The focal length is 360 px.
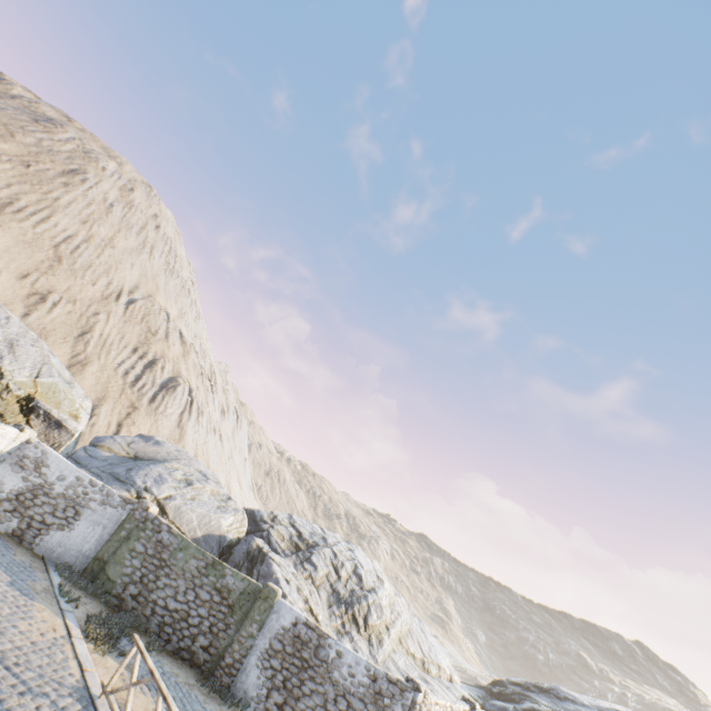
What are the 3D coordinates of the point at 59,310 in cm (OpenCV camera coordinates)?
(-3139, -477, 3769)

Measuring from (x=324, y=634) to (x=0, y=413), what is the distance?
16.2 metres

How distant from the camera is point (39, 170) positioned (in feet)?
155

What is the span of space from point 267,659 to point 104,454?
13033 mm

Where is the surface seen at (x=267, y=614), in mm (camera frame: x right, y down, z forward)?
(-3193, 9378, 12852)

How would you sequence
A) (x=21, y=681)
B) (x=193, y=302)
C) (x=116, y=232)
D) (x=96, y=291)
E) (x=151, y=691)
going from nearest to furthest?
(x=21, y=681) < (x=151, y=691) < (x=96, y=291) < (x=116, y=232) < (x=193, y=302)

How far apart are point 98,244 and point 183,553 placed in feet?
174

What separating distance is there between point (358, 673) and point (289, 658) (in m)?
2.43

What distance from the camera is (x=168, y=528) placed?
14320 mm

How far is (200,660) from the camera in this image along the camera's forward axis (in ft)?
40.2

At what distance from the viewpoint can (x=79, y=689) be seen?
326 inches

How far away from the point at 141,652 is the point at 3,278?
40.7m

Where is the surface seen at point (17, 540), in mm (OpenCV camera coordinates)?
(-12764, 6980, 13414)

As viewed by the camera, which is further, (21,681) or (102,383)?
(102,383)

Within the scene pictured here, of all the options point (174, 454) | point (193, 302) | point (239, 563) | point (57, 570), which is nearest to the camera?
point (57, 570)

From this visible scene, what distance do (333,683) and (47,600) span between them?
9510 millimetres

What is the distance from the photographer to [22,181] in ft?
142

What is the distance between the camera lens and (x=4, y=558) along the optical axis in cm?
1178

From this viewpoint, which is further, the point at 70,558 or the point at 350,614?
the point at 350,614

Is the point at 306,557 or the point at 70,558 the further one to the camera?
the point at 306,557

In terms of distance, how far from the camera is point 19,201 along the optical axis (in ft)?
133

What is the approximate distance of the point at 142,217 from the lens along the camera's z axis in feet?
221

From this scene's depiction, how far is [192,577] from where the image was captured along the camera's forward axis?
1349cm
